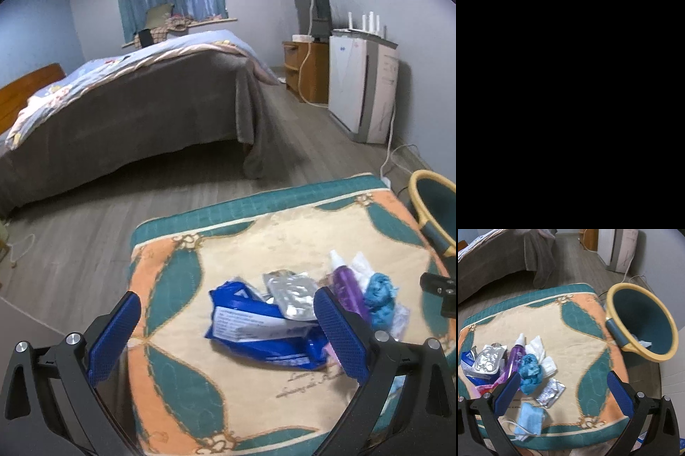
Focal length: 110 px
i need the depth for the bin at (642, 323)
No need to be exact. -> 372 mm
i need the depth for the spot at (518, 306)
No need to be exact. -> 270 mm
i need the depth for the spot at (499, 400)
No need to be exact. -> 57 mm
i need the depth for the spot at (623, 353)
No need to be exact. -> 222 mm
